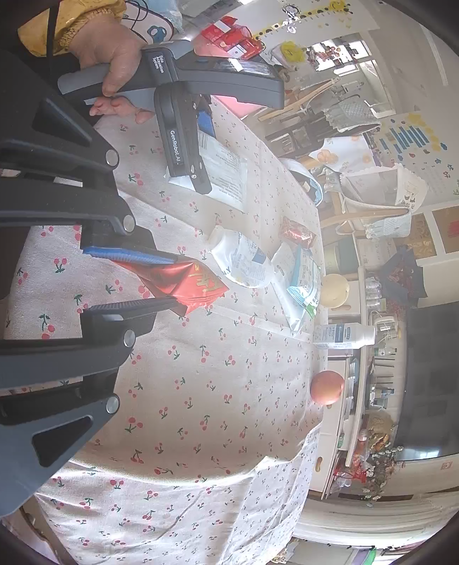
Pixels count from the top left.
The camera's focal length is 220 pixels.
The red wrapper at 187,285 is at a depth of 11 centimetres.
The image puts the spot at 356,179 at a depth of 116 centimetres.
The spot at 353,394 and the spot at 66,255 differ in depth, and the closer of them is the spot at 66,255.
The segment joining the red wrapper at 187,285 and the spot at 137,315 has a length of 4 centimetres.
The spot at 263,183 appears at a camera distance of 36 centimetres.
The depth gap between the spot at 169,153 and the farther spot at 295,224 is 22 centimetres.
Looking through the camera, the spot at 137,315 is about 8 centimetres away.
